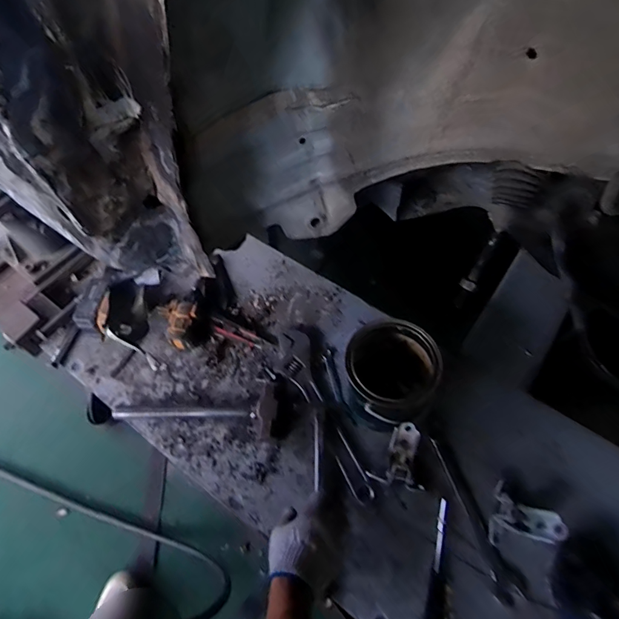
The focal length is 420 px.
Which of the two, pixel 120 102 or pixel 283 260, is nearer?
pixel 120 102

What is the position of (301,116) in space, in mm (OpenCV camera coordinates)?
(-8, -216, 474)

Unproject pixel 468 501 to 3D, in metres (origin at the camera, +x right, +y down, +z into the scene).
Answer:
(0.277, 0.334, 0.738)

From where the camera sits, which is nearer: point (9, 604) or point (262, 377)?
point (262, 377)

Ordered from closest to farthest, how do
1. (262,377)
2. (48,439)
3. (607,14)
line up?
1. (607,14)
2. (262,377)
3. (48,439)

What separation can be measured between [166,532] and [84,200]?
1.096 meters

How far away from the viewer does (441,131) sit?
0.486 m

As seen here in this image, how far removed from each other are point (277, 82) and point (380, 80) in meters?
0.106

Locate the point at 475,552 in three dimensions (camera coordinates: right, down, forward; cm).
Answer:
(27.0, 39.4, 68.7)

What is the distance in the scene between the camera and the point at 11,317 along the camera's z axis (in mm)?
887

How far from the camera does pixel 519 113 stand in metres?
0.418

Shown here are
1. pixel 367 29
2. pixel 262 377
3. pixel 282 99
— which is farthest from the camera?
pixel 262 377

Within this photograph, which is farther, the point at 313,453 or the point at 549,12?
the point at 313,453

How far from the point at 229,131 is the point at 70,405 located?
1.288 meters

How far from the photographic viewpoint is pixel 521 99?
0.407 m

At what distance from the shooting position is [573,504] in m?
0.784

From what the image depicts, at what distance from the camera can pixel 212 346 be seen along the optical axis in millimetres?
893

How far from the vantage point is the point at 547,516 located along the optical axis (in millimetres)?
716

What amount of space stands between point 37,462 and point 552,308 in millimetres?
1535

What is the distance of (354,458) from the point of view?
75.9 centimetres

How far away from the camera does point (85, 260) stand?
3.295ft

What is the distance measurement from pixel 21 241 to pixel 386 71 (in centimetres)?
87.4

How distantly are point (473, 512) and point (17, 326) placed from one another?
37.47 inches
